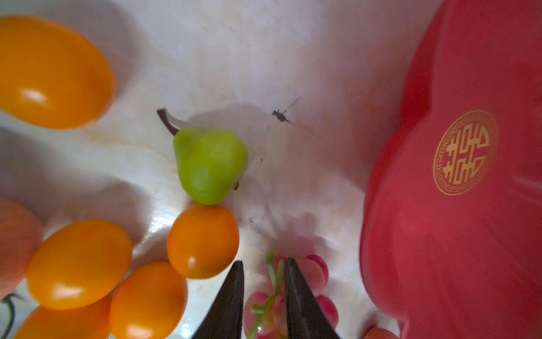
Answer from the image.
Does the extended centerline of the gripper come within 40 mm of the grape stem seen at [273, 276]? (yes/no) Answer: Yes
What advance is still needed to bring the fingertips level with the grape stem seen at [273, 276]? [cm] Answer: About 0.9 cm
